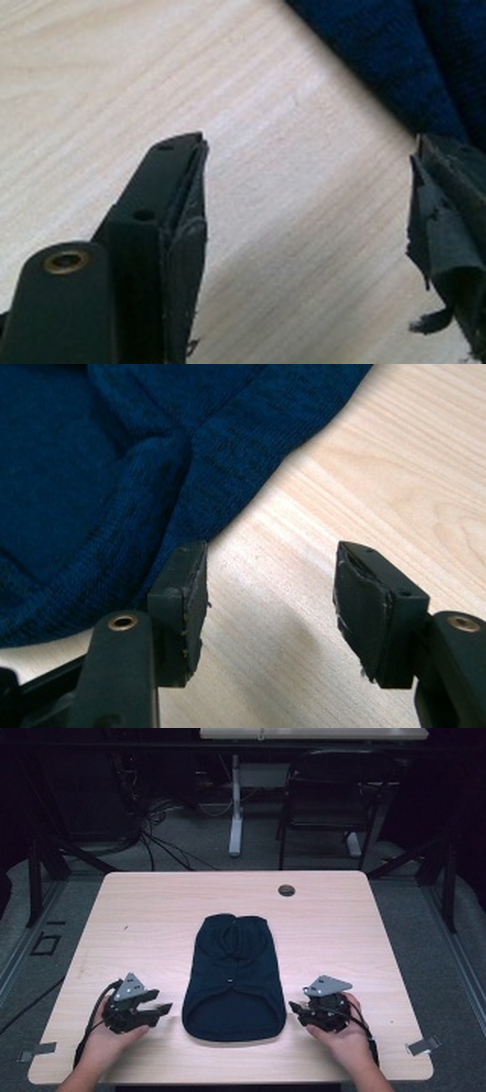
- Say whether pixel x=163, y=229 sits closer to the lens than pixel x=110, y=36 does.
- Yep.
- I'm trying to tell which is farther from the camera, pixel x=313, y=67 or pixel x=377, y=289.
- Pixel x=313, y=67.
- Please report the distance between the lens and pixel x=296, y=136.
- 142mm.
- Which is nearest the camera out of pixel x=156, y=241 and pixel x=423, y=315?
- Pixel x=156, y=241.
